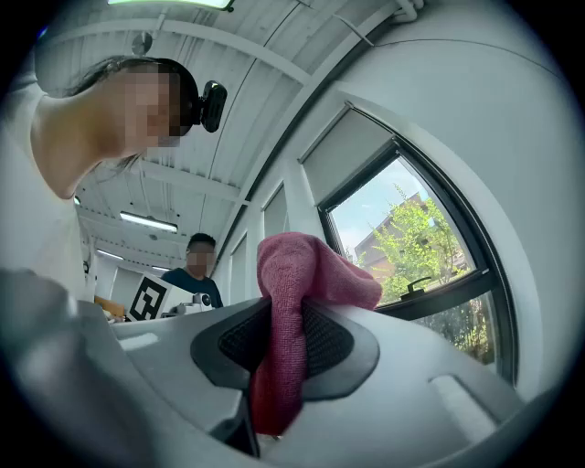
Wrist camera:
camera to the point at (371, 317) distance pls
Answer in centimeters. Leave out the unit. 6.3
Are the camera and the cloth at pixel (295, 273) more than 16 centimetres apart? Write 1 for yes and 0 for no. 0
Depth of the point at (326, 151) from the viewer (centimeters)? Leave out the unit. 110.9
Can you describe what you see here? My gripper is holding a pinkish-red cloth near a window in a white room, with one person close by on the left wearing a head-mounted device and another person in the background.
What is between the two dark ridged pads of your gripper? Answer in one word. Cloth
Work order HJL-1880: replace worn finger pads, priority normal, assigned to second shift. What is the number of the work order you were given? HJL-1880
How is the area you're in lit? Window daylight and ceiling lights
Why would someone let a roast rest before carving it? Resting helps the meat keep more of its juices when it is cut.
